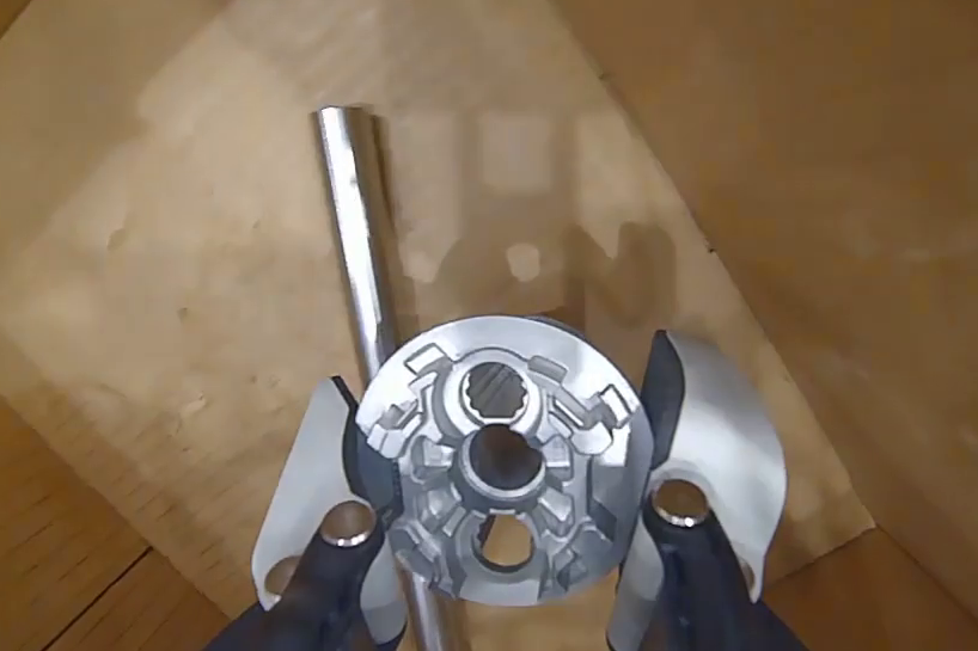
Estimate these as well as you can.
In terms of distance to the camera, between the thin steel rod and the round machined metal disc the larger belongs to the thin steel rod.
